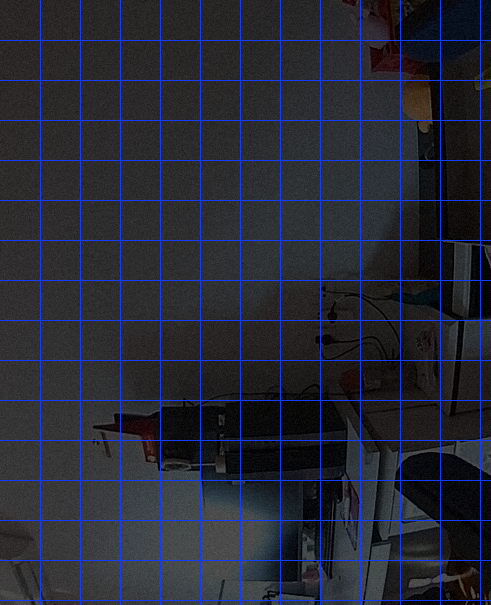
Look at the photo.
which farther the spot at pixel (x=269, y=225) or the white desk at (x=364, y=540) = the spot at pixel (x=269, y=225)
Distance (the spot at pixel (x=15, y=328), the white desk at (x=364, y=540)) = 1.4 m
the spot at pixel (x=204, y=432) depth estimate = 1.4 m
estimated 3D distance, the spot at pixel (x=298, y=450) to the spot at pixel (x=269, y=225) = 0.7 m
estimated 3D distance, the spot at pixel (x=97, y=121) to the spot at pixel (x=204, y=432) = 1.1 m
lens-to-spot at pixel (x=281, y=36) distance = 1.5 m
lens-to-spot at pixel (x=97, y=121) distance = 1.5 m
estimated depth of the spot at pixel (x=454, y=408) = 1.3 m
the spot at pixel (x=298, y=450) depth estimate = 1.4 m
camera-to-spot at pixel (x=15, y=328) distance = 1.7 m
